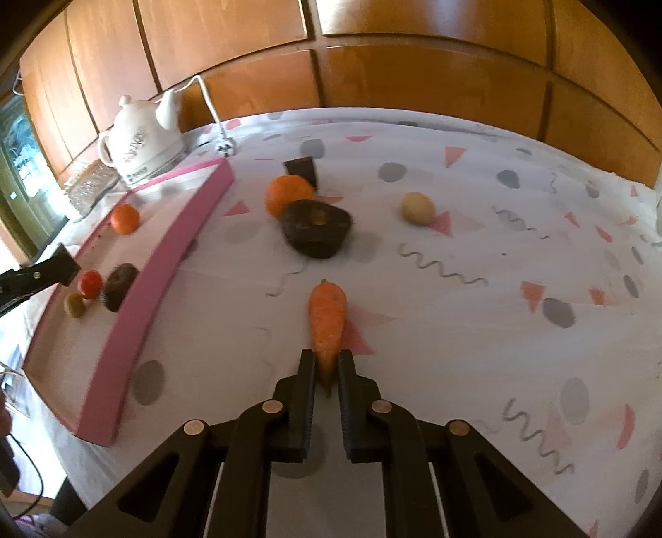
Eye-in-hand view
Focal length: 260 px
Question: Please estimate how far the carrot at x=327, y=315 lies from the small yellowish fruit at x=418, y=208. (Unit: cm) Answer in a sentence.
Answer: The estimated distance from the small yellowish fruit at x=418, y=208 to the carrot at x=327, y=315 is 11.4 cm.

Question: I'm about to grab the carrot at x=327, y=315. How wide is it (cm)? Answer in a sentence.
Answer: The physical width of the carrot at x=327, y=315 comes out to 1.7 cm.

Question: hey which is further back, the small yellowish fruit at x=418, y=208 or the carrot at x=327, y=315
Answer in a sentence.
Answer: Of the small yellowish fruit at x=418, y=208 and the carrot at x=327, y=315, the one farther from the camera is the small yellowish fruit.

